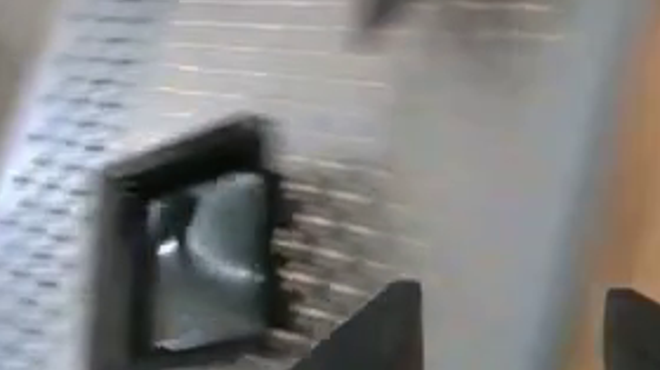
Input: Work out which of the surface at (x=3, y=246) and the surface at (x=599, y=159) is closer to the camera.
(A) the surface at (x=599, y=159) (B) the surface at (x=3, y=246)
Output: A
Input: I'm trying to tell which is farther from the camera, the surface at (x=449, y=104) or the surface at (x=203, y=29).
(A) the surface at (x=449, y=104) (B) the surface at (x=203, y=29)
Output: B
Input: Depth to the surface at (x=29, y=236), please.
(A) 14.4 cm (B) 115.3 cm (C) 28.7 cm (D) 57.6 cm
Output: C
Input: Give me the difference in range between the surface at (x=243, y=97) and the surface at (x=375, y=321), the first being farther.
(A) 7.4 cm (B) 31.6 cm (C) 15.3 cm (D) 3.6 cm
Output: C
Input: In the actual world, the surface at (x=29, y=236) is how far from the surface at (x=3, y=246)?
Output: 1.4 cm
Input: Roughly how far is the surface at (x=599, y=159) from the surface at (x=449, y=104) in the actual scene?
(A) 3.0 cm (B) 4.4 cm (C) 2.1 cm
Output: B
